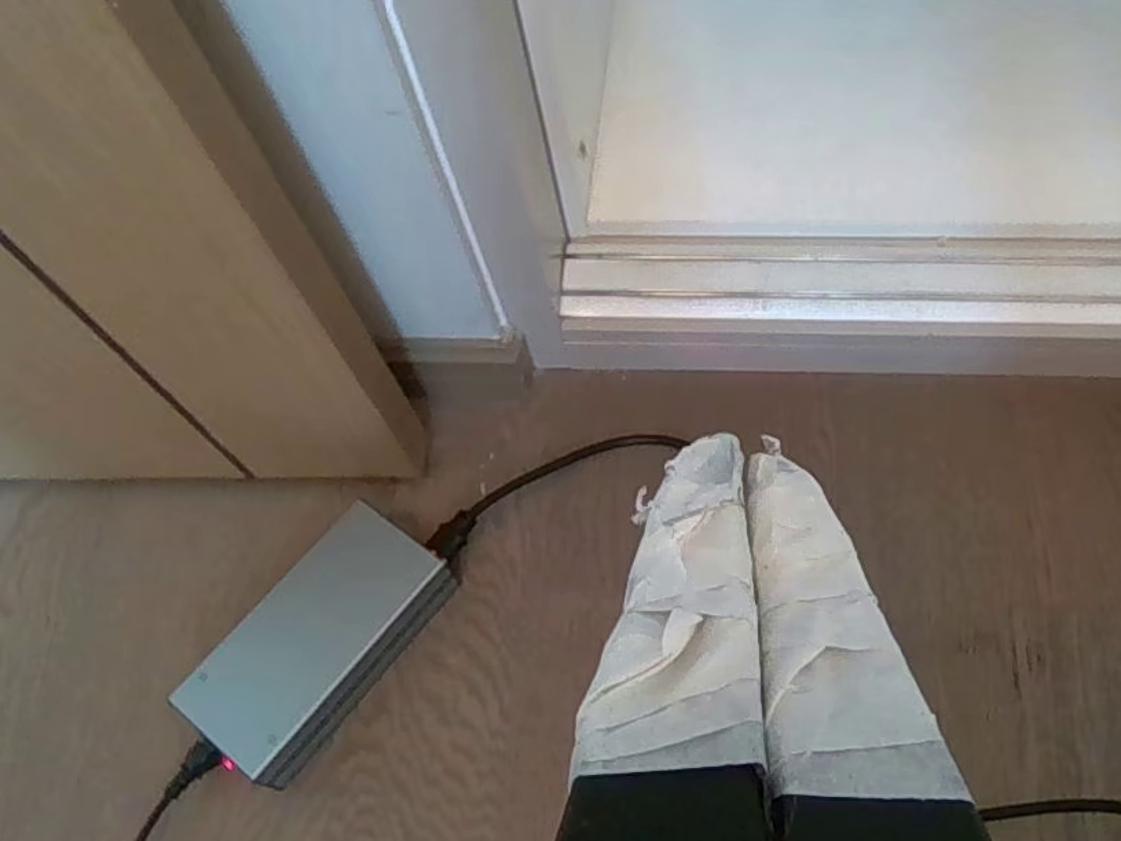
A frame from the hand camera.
* **the brick size along longest axis (centimeters):** 21.4
* **the brick real width (centimeters):** 11.2
* **depth reading for the brick (centimeters):** 70.8
